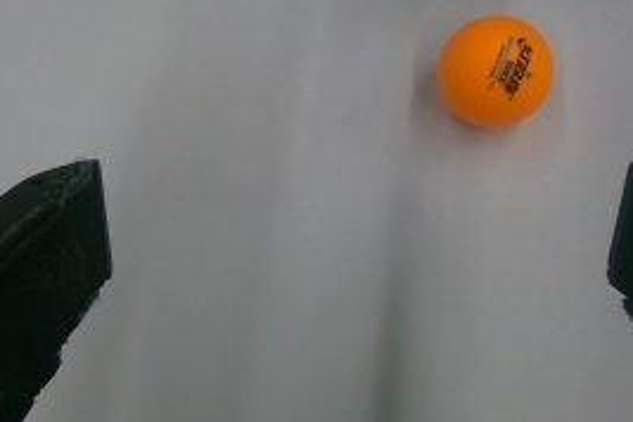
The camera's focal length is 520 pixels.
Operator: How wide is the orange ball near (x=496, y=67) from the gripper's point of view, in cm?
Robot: About 3.7 cm, judging by the image.
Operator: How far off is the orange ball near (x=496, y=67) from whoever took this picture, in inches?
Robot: Roughly 6.7 in from the viewpoint.
